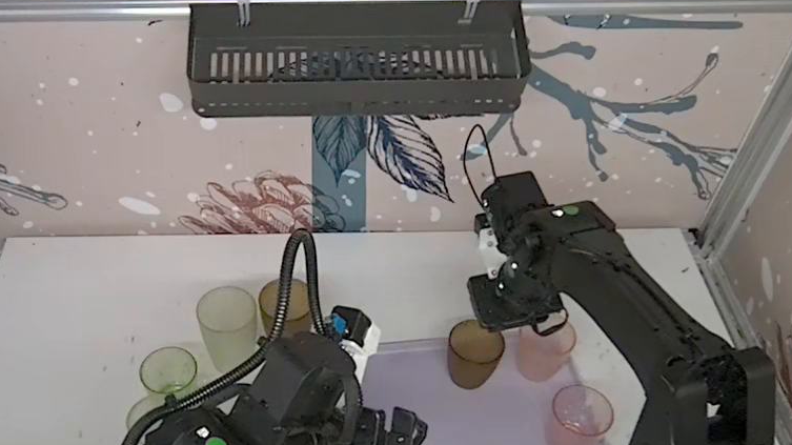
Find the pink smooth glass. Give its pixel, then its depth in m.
(571, 432), 0.922 m
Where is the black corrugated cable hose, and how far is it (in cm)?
(262, 352), 58.3 cm
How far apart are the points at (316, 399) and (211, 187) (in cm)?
69.1
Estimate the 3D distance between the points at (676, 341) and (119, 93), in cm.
79.2
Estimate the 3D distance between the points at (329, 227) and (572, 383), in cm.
45.4
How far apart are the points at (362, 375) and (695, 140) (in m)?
0.751
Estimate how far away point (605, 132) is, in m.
1.127
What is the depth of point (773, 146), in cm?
110.5
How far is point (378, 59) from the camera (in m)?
1.077
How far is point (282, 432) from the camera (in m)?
0.565
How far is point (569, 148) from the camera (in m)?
1.150
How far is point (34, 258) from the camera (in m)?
1.226
